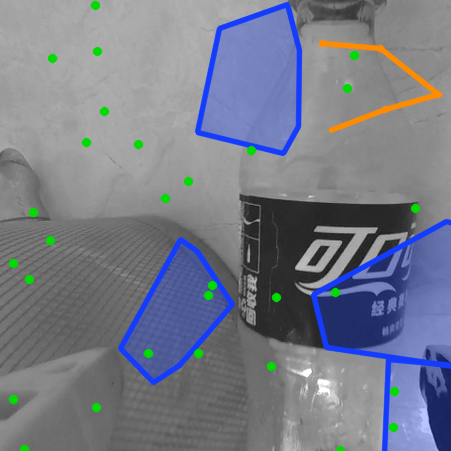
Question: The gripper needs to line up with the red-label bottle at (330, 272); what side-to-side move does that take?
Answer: Just about 1.8 centimeters to the right.

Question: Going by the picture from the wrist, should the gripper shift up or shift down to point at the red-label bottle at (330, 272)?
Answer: Go up.

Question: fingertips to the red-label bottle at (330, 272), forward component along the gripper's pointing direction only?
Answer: Roughly 2.5 centimeters ahead of the tips.

